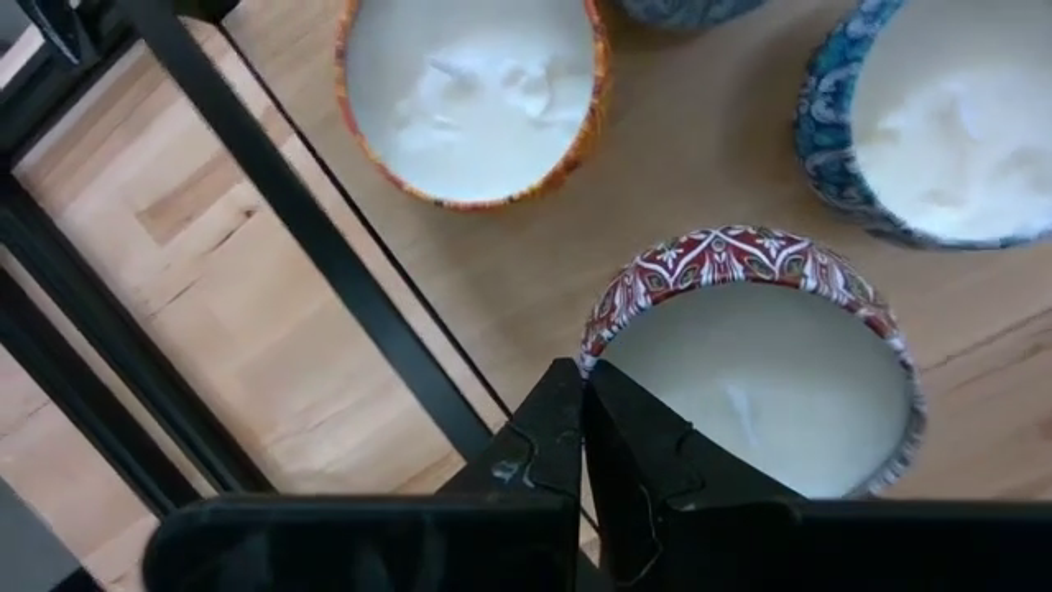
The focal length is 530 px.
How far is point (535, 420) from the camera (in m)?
0.08
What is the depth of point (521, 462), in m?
0.07
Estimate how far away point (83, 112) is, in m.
0.31
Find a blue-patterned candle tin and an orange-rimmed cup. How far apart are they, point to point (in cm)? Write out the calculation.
Blue-patterned candle tin: pixel (824, 142), depth ≈ 11.0 cm
Orange-rimmed cup: pixel (472, 76), depth ≈ 11.3 cm
Offset in the image plane ≈ 7.5 cm
Depth offset = 11.3 − 11.0 = 0.3 cm
Total distance = √(offset in the image plane² + depth offset²) = √(7.5² + 0.3²) = 7.5 cm
